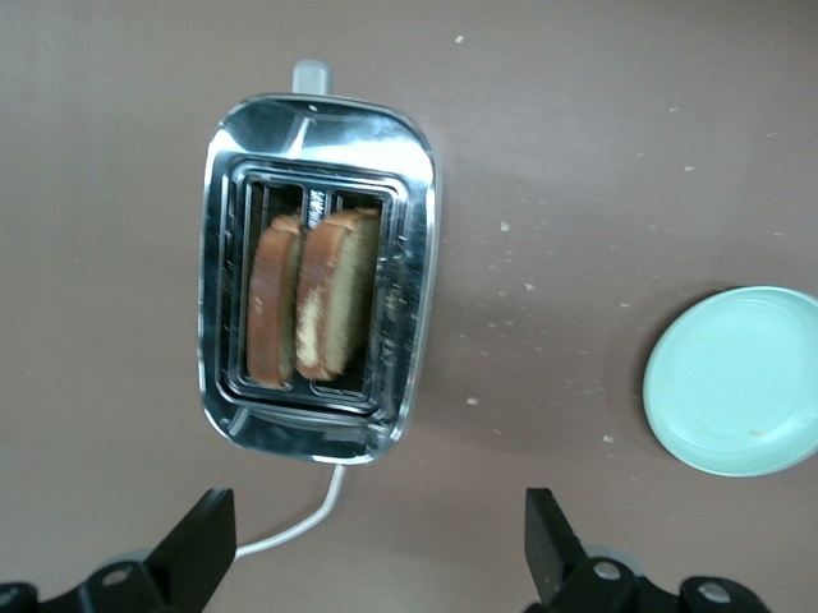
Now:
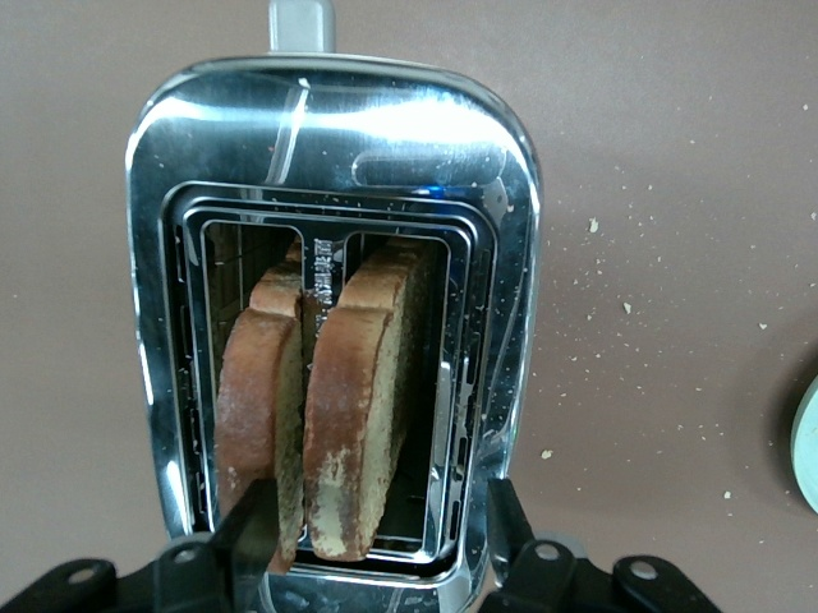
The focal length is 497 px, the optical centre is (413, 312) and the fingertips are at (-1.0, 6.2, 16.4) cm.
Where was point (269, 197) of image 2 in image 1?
[287, 167]
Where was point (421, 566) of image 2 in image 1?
[361, 412]
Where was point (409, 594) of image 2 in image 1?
[352, 430]
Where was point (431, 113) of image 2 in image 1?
[377, 127]
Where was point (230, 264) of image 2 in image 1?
[259, 215]
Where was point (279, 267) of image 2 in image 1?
[288, 213]
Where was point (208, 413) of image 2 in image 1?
[238, 296]
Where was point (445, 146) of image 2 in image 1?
[385, 145]
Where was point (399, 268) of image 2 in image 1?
[357, 214]
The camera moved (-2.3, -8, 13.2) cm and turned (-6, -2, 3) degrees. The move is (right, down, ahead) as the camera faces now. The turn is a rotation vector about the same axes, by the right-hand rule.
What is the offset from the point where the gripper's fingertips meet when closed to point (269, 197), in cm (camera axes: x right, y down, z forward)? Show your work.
Match in image 1: (287, 167)
Lens distortion: small
Corrected for the turn = (287, 167) rotated by (6, 2, -3) degrees = (292, 117)
Disparity in y = 117 - 197 = -80 px
Pixels from centre = 117 - 312 = -195 px
Depth = (focal length * move down - pixels from centre * move ahead) / disparity = (497 * (-8) - (-195) * 13.2) / (-80) = (-3976 - (-2574)) / (-80) = -1402 / (-80) = 17.5 cm
Right of the camera = (x - centre x) * depth / focal length = (269 - 413) * 17.5 / 497 = -5.1 cm
Down from the camera = (y - centre y) * depth / focal length = (197 - 312) * 17.5 / 497 = -4.0 cm
From the fingertips = (right, down, depth) - fingertips = (-5.1, -4.0, 17.5) - (-1.0, 6.2, 16.4) = (-4.1, -10.2, 1.1) cm
If I closed now, would that point be between the fingertips? no
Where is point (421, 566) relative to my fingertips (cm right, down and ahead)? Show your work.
Match in image 1: (361, 412)
Lens distortion: small
Corrected for the turn = (361, 412) rotated by (6, 2, -3) degrees = (383, 361)
Disparity in y = 361 - 566 = -205 px
Pixels from centre = 361 - 312 = 49 px
Depth = (focal length * move down - pixels from centre * move ahead) / disparity = (497 * (-8) - 49 * 13.2) / (-205) = (-3976 - 646.8) / (-205) = -4622.8 / (-205) = 22.6 cm
Right of the camera ≈ 0.4 cm
Down from the camera ≈ 11.7 cm
From the fingertips = (right, down, depth) - fingertips = (0.4, 11.7, 22.6) - (-1.0, 6.2, 16.4) = (1.4, 5.5, 6.2) cm
If I closed now, would that point be between the fingertips? no
